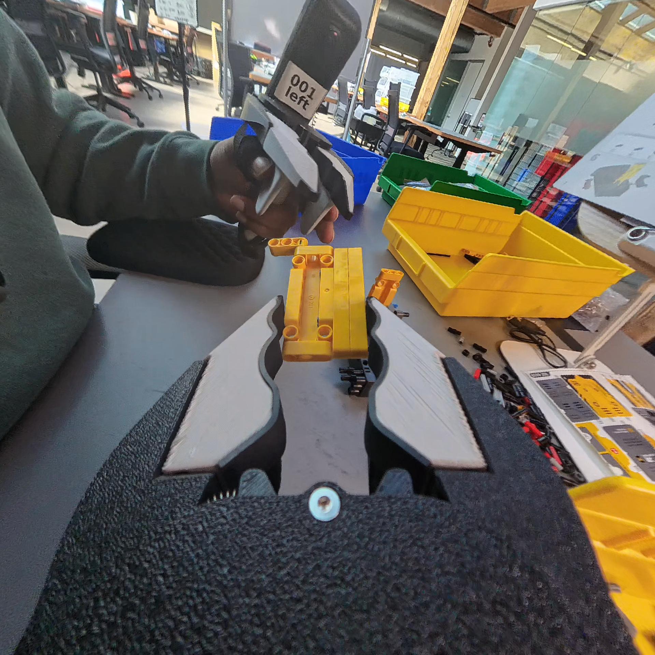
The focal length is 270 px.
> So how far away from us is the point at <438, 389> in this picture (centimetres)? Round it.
8 cm
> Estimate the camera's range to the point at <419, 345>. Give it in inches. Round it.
4 in
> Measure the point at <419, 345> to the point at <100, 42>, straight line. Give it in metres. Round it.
4.55 m
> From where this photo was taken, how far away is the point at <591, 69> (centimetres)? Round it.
369 cm
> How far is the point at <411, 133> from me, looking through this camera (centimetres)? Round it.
313 cm
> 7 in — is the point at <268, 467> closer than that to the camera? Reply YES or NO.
YES
